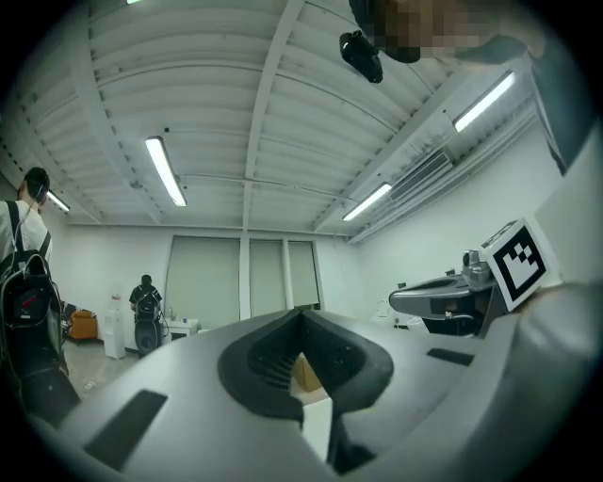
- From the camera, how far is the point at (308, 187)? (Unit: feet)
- 8.5 ft
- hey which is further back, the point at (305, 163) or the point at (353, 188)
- the point at (353, 188)
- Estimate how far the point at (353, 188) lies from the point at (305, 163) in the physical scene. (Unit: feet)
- 3.3 ft
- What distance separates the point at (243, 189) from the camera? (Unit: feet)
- 7.8 ft
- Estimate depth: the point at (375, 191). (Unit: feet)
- 7.5 ft
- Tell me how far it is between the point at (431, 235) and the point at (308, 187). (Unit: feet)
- 9.4 ft
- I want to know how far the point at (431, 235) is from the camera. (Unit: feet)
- 8.2 ft
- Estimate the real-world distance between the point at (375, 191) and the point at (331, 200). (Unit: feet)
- 3.2 ft
